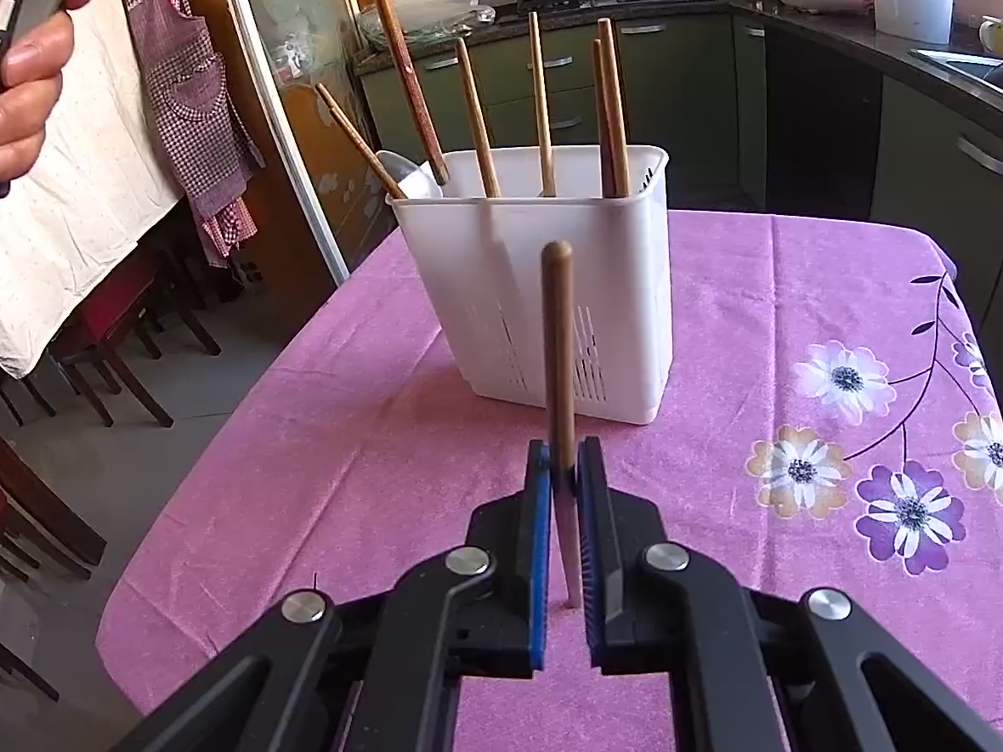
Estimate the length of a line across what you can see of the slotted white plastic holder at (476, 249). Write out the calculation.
True size ≈ 16.2 cm
Edge pixels: (528, 147), (535, 406)
Apparent size = √((535 − 528)² + (406 − 147)²) = 259 px
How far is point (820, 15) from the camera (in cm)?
109.8
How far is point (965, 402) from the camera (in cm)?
27.4
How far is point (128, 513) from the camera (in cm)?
121.9
